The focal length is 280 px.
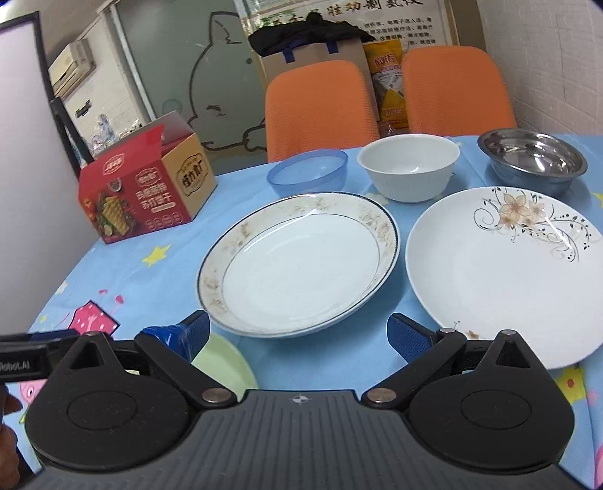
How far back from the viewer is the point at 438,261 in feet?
0.662

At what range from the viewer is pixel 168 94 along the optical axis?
4.472ft

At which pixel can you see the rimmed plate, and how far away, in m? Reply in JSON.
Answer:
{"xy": [297, 264], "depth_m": 0.261}

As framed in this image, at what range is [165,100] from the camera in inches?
54.65

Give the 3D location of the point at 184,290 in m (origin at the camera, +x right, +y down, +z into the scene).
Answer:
(-0.125, 0.047, 0.278)

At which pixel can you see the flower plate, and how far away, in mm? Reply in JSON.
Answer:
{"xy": [505, 271], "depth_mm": 180}

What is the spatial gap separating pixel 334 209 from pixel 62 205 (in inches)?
28.30

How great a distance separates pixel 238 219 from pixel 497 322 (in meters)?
0.314

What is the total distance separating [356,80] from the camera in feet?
2.378

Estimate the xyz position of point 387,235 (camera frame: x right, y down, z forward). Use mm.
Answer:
(70, -9, 223)

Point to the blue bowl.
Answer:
[309,173]

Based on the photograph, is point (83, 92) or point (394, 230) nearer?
point (394, 230)

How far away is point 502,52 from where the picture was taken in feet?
2.347

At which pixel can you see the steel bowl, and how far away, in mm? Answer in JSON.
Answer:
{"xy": [531, 158], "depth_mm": 253}

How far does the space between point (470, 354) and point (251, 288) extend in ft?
0.651

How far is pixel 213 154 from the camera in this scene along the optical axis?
158.5 cm

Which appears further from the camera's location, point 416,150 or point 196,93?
point 196,93

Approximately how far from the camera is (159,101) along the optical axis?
1.396m

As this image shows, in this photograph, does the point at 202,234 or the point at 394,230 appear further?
the point at 202,234

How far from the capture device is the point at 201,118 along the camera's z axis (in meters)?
1.441

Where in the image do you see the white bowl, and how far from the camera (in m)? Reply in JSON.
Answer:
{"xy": [409, 166], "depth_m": 0.328}

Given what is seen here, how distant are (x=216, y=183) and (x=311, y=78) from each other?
0.533 m
